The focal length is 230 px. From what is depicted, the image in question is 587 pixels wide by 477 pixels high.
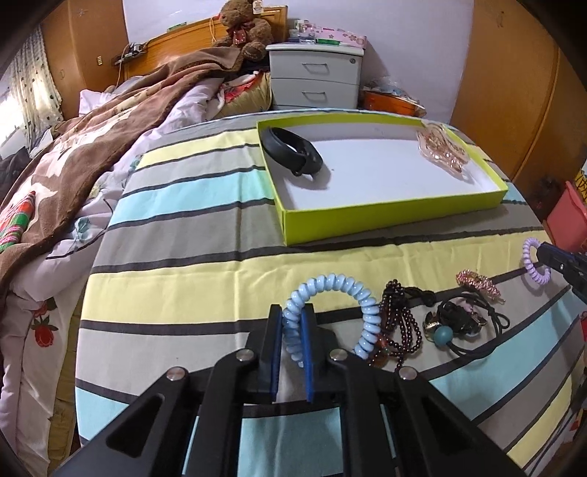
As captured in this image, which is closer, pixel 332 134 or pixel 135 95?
pixel 332 134

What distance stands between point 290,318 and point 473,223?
8.29 inches

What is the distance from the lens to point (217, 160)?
0.229 metres

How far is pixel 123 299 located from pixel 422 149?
359 mm

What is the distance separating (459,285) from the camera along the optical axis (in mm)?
140

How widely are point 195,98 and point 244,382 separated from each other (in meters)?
0.728

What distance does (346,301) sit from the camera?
0.455 feet

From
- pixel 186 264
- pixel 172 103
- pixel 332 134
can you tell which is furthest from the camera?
pixel 172 103

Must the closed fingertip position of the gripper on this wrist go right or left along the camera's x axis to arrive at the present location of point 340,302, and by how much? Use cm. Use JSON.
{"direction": "right", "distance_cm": 3.2}

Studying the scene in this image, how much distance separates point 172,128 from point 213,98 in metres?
0.331

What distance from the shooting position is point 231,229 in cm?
17.2

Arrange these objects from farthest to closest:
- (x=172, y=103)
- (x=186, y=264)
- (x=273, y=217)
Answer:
(x=172, y=103) > (x=273, y=217) > (x=186, y=264)

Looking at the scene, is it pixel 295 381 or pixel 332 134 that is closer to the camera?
pixel 295 381

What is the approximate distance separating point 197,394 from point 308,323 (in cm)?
5.7

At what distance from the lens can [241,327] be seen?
129mm

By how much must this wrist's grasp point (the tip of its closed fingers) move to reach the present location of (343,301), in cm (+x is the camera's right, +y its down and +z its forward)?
(3.4, -0.3, 0.8)

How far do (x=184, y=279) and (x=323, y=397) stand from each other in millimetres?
124

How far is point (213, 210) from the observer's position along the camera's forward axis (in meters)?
0.185

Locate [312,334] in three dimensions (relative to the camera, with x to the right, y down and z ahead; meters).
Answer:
(0.009, 0.034, 0.090)

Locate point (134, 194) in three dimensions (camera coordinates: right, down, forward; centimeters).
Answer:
(-17.5, -6.5, 20.5)

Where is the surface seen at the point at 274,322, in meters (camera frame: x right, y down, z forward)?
(-0.007, 0.032, 0.099)

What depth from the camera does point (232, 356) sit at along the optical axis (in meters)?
0.073

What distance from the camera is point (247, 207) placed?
7.26 inches

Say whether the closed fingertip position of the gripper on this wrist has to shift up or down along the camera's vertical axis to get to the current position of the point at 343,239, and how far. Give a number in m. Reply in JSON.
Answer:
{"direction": "up", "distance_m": 0.044}

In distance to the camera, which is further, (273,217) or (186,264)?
(273,217)

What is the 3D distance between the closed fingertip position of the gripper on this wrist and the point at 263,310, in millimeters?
17

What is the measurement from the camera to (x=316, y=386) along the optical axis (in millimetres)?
63
